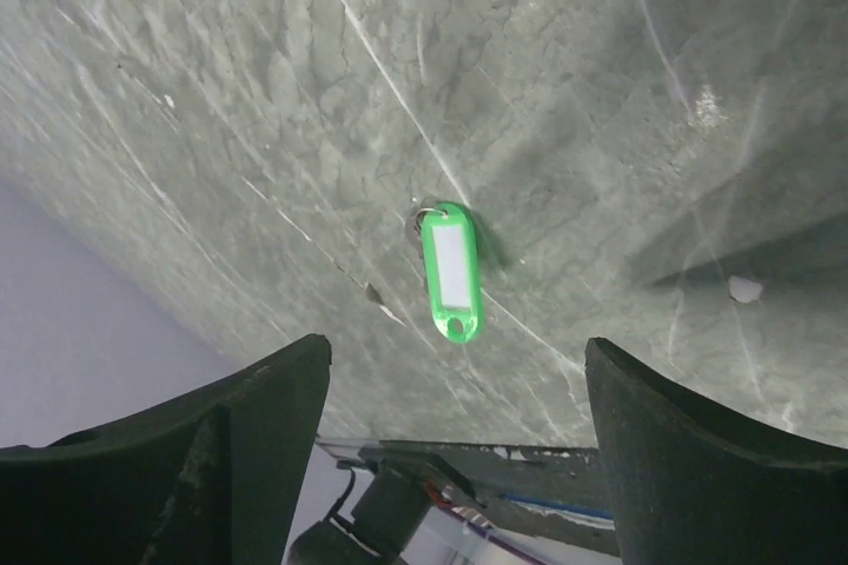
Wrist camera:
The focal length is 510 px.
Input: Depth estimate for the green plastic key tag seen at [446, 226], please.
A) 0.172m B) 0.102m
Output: A
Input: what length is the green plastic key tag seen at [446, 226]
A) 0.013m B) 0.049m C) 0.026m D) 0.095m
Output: B
